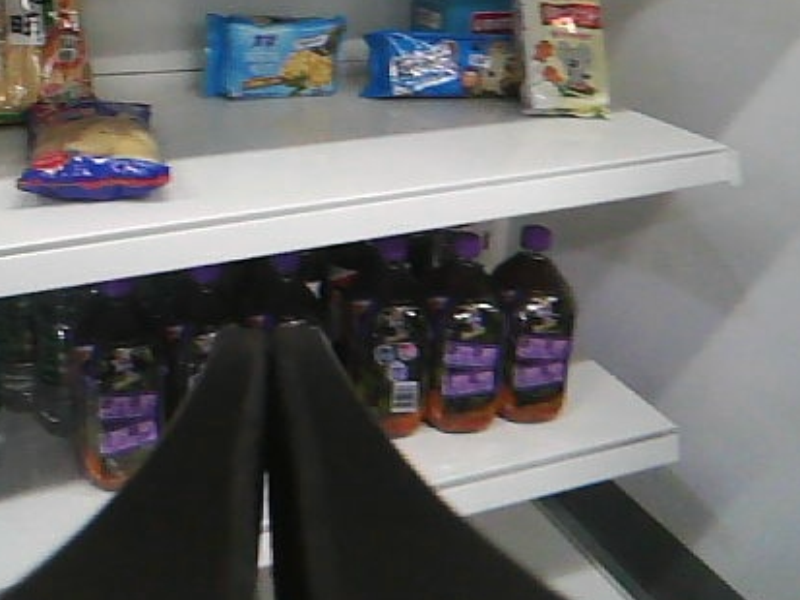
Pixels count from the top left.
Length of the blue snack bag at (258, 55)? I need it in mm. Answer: ~141mm
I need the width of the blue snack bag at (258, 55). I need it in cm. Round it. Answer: ~9cm
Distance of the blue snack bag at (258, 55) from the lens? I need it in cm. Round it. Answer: ~100cm
